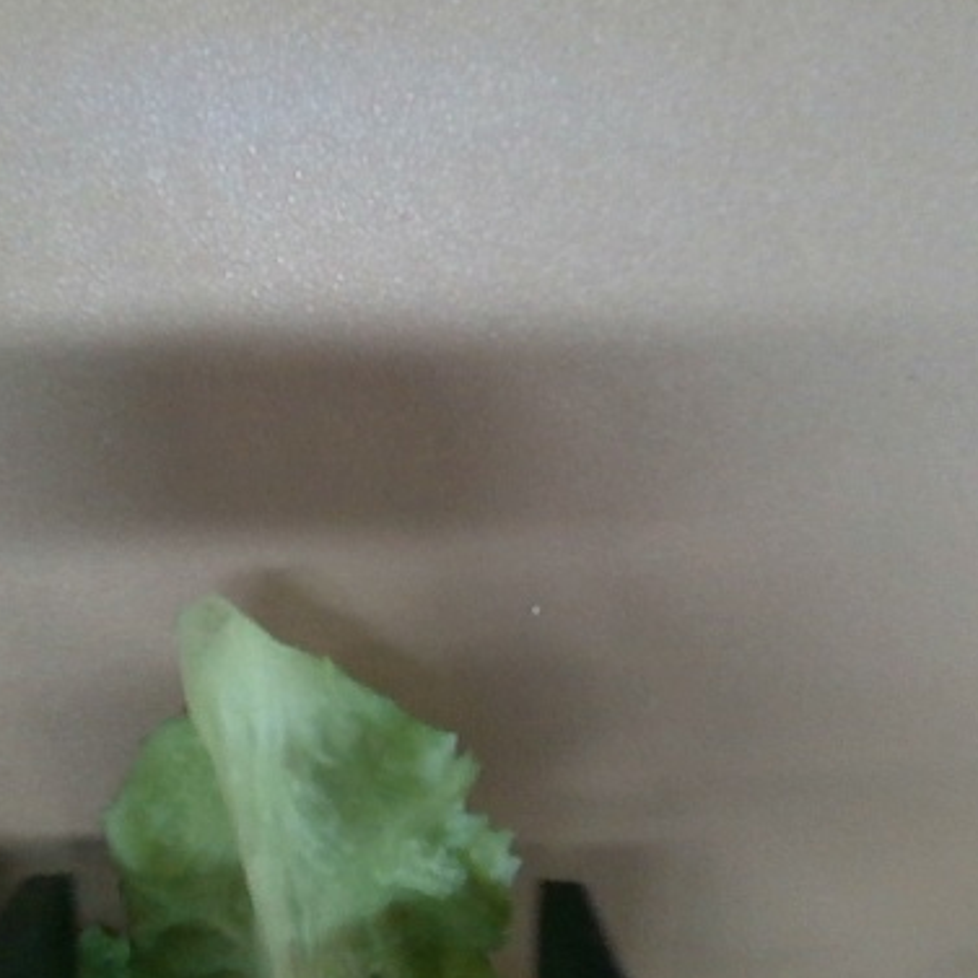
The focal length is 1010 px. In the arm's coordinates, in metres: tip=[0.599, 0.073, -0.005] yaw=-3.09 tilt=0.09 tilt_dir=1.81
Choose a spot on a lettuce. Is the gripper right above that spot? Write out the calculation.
Lettuce: at (297, 971)
Where the gripper would land: (313, 922)
Error right in the image ~ -0.002 m
Error up in the image ~ 0.006 m, ignoring height (the point only appears below the landing spot because of the viewpoint)
Image right, in the arm's axes = (cos(yaw), sin(yaw)) = (cos(-3.09), sin(-3.09)) = (-0.999, -0.052)
Image up, in the arm's axes = (-sin(yaw), cos(yaw)) = (0.052, -0.999)
Move = error right * image right + error up * image up = -0.002 * (-0.999, -0.052) + 0.006 * (0.052, -0.999) = (0.002, -0.006) m
Goal = tip + move = (0.599, 0.073) + (0.002, -0.006) = (0.601, 0.067) m
Length of the move = sqrt(0.002**2 + (-0.006)**2) = 0.006 m
Lined up (within 0.02 m)? 0.006 < 0.02, so yes
